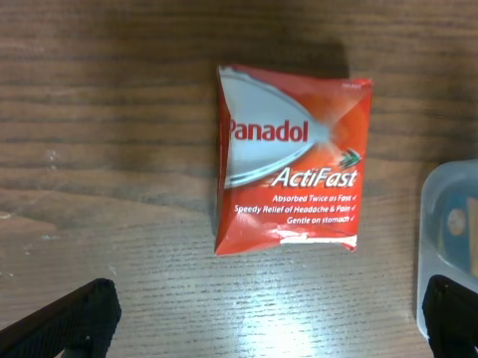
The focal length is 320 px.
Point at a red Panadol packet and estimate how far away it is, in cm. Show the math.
Pixel: (293, 117)
Edges: (292, 243), (295, 76)
Apparent size = sqrt((295 - 292)^2 + (243 - 76)^2) = 167 px
True size: about 7.4 cm
Distance from the camera = focal length * true size / apparent size = 320 * 7.4 / 167 = 14.2 cm
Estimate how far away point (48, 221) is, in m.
0.168
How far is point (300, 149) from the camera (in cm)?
14.0
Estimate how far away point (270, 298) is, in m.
0.190
